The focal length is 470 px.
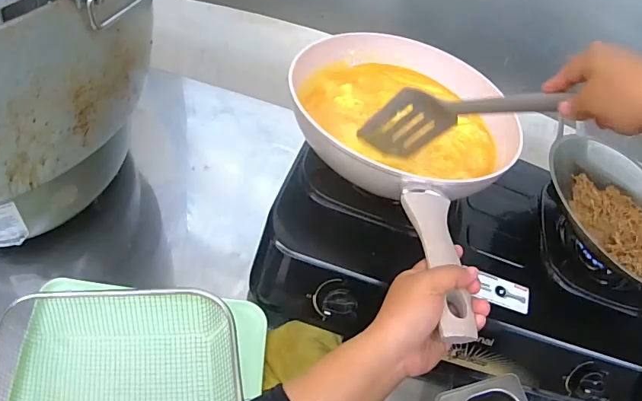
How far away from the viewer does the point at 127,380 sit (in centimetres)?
48.8

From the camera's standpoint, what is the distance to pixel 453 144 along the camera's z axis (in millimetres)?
599

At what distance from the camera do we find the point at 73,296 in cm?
51.9

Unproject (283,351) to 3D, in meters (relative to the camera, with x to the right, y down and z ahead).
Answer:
(-0.045, 0.183, 0.546)

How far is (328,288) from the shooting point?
1.794 ft

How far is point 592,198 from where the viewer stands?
2.071 ft

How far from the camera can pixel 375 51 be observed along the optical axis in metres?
0.679

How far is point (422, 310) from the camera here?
337 millimetres

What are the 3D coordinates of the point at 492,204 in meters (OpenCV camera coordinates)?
(0.262, 0.003, 0.681)

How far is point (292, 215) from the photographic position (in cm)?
58.3

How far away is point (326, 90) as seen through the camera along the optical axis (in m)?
0.643

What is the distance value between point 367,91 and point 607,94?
16.45 inches

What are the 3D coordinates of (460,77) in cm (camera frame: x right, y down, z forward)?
(21.1, -18.9, 67.6)
